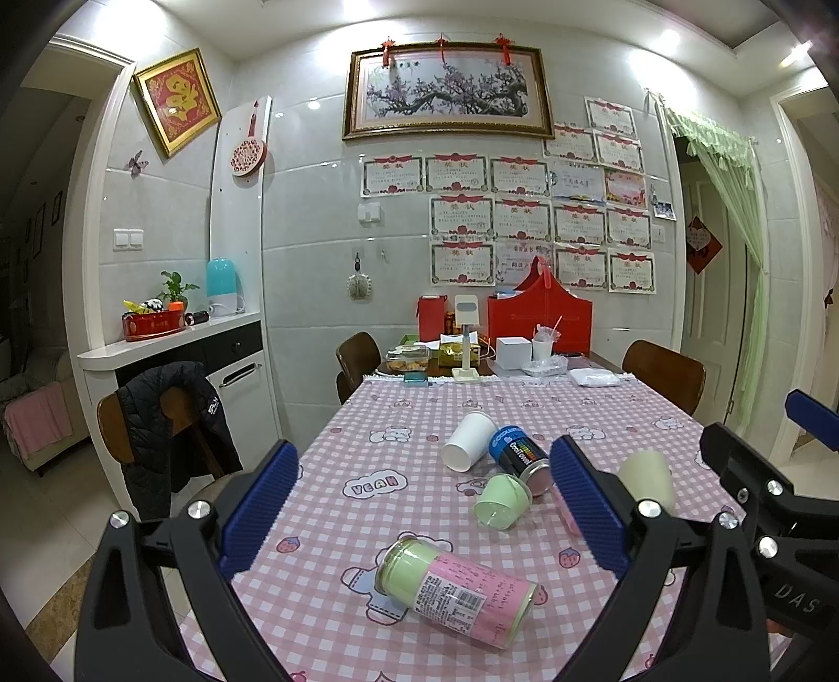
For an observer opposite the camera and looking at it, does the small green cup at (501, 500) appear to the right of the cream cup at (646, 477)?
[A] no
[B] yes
[B]
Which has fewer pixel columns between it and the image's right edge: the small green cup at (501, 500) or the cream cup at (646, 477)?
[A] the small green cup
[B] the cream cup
[B]
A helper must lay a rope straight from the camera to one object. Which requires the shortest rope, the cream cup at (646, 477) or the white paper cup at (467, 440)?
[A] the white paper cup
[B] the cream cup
[B]
